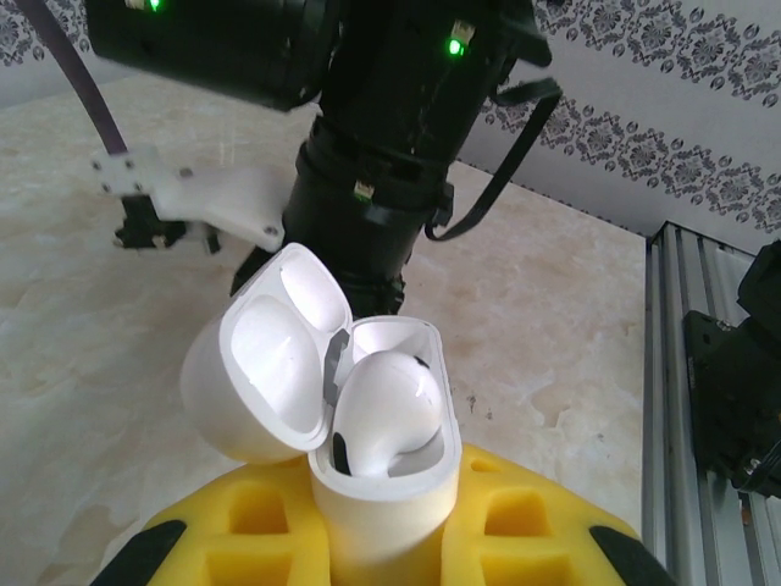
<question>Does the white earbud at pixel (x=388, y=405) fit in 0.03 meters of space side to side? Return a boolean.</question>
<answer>True</answer>
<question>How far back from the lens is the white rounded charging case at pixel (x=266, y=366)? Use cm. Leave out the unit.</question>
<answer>6.5</answer>
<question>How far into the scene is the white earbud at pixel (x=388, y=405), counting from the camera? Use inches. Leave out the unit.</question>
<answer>2.5</answer>
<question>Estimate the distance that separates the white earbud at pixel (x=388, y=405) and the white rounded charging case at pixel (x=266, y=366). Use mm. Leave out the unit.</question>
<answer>17</answer>
